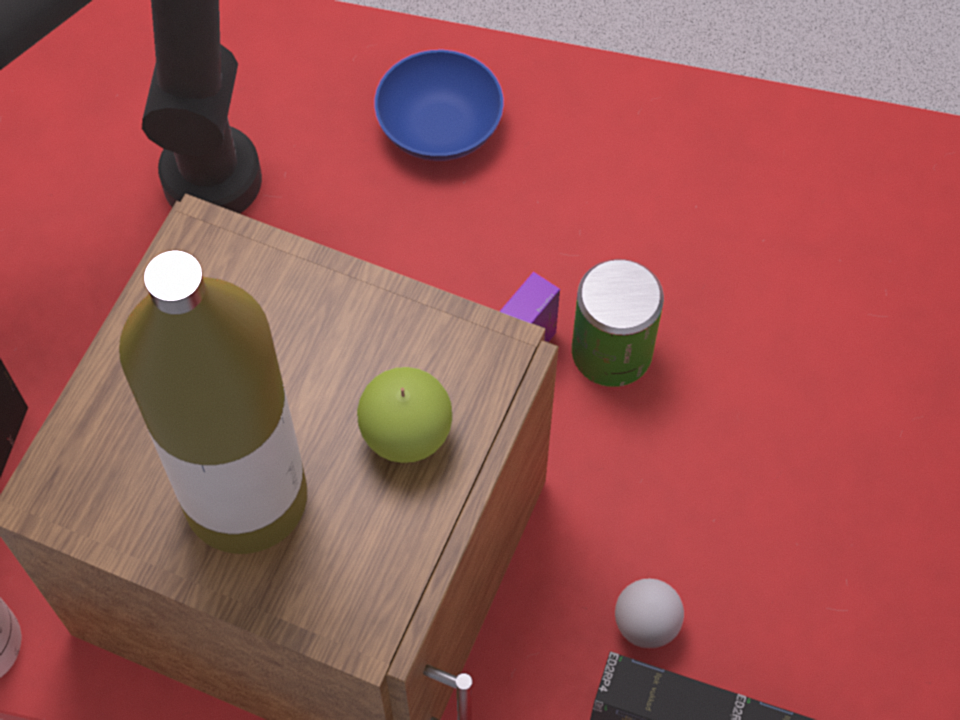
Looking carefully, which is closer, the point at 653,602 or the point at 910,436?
the point at 653,602

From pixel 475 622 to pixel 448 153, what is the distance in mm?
462

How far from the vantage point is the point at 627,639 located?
1.368m

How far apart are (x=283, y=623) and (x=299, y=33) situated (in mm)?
750

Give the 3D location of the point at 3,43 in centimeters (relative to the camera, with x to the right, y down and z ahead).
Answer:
(-36.0, -23.9, 125.7)

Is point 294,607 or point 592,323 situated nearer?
point 294,607

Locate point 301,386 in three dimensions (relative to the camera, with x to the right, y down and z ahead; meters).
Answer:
(-0.130, 0.019, 1.210)

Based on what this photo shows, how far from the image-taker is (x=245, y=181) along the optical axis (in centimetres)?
155.7

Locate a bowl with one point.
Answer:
(439,104)

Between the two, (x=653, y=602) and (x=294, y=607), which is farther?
(x=653, y=602)

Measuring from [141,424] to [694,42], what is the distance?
5.355 ft

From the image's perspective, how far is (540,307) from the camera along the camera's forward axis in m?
1.442

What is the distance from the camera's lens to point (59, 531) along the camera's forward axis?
115.9cm

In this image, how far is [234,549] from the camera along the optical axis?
45.04 inches

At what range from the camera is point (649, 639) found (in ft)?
4.436

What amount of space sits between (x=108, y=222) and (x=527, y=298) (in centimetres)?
42.2

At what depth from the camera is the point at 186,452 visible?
99.9 cm

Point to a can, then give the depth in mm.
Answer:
[616, 322], 1404 mm

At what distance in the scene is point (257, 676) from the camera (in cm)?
123.6
